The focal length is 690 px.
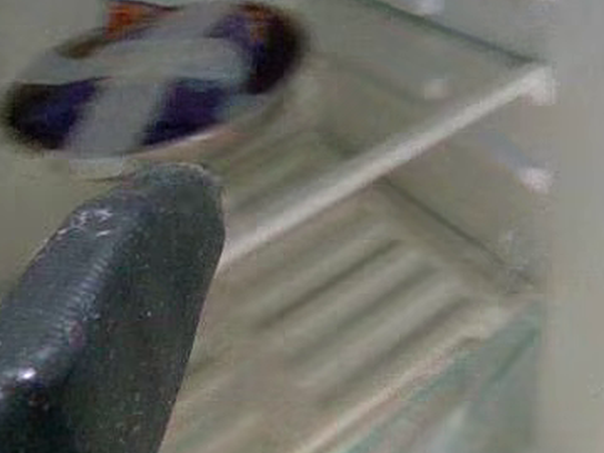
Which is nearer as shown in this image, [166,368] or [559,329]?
[166,368]

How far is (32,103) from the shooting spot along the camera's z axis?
35.3cm

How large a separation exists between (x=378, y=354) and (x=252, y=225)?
184 millimetres

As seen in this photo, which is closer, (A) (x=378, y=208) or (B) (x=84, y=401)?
(B) (x=84, y=401)

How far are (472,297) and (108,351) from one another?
0.417 m

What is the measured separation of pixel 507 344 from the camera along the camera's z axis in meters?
0.489

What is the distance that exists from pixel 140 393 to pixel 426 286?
0.410 m

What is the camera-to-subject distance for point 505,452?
24.09 inches

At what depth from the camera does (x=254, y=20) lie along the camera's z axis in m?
0.389

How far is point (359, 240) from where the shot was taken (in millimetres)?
512

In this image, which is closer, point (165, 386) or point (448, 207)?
point (165, 386)

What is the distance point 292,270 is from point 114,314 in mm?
431

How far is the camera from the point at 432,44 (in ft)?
1.384

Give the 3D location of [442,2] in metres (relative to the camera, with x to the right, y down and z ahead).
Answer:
(0.084, -0.135, 0.394)

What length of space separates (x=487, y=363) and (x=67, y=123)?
323 millimetres

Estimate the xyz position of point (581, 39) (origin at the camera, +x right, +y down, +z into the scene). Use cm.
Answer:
(14.2, -9.5, 32.5)

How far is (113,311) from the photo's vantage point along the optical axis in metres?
0.071

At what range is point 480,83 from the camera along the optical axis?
0.393m

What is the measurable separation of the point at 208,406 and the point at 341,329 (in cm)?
9.5

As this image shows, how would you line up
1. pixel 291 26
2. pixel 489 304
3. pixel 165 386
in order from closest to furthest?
pixel 165 386 < pixel 291 26 < pixel 489 304

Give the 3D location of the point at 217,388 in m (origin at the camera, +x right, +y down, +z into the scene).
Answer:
(-0.050, 0.098, 0.440)

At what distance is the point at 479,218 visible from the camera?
1.594ft

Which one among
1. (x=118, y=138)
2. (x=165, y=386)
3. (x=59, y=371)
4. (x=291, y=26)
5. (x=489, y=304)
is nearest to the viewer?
(x=59, y=371)
